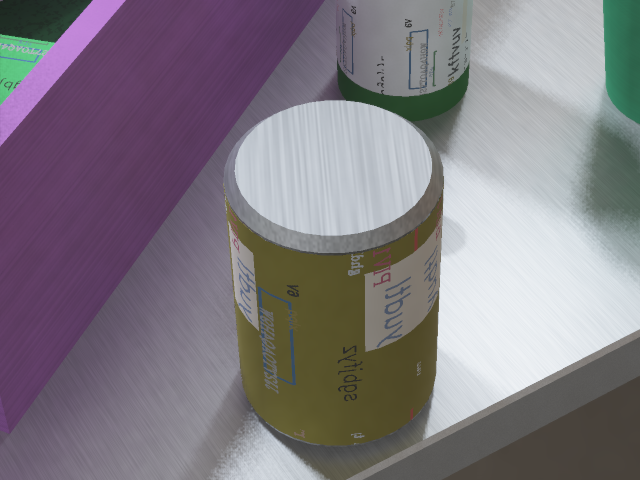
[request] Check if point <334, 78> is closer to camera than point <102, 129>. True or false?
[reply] false
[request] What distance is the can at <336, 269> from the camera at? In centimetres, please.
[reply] around 53.7 cm
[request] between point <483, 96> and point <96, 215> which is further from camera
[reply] point <483, 96>
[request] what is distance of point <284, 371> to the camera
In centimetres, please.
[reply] around 58.1 cm
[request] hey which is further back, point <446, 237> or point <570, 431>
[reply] point <570, 431>
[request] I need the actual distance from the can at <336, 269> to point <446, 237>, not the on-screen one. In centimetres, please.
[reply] around 15.4 cm
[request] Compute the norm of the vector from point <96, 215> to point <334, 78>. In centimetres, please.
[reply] around 16.6 cm
